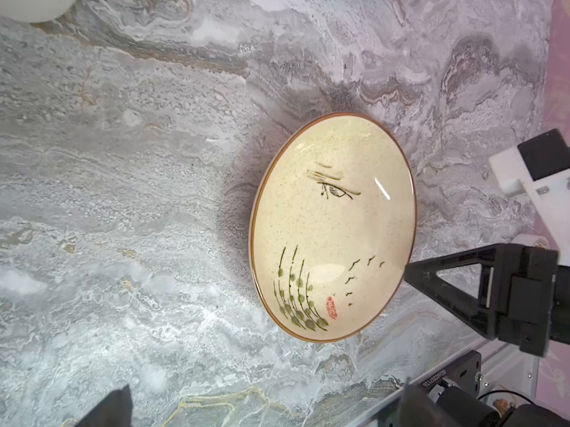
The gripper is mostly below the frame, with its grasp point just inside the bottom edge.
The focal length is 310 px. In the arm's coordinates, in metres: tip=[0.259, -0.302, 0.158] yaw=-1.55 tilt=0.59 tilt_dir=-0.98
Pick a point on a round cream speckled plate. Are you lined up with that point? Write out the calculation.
Round cream speckled plate: pixel (334, 205)
Going straight down, the gripper lands at: (160, 272)
Error right in the image ~ 0.154 m
Error up in the image ~ 0.038 m
Image right, in the arm's axes = (cos(yaw), sin(yaw)) = (cos(-1.55), sin(-1.55)) = (0.021, -1.000)
Image up, in the arm's axes = (-sin(yaw), cos(yaw)) = (1.000, 0.021)
Move = error right * image right + error up * image up = 0.154 * (0.021, -1.000) + 0.038 * (1.000, 0.021) = (0.041, -0.153) m
Target = tip + move = (0.259, -0.302) + (0.041, -0.153) = (0.300, -0.455) m
Distance to move = sqrt(0.041**2 + (-0.153)**2) = 0.158 m
Lined up (within 0.02 m)? 0.158 >= 0.02, so no
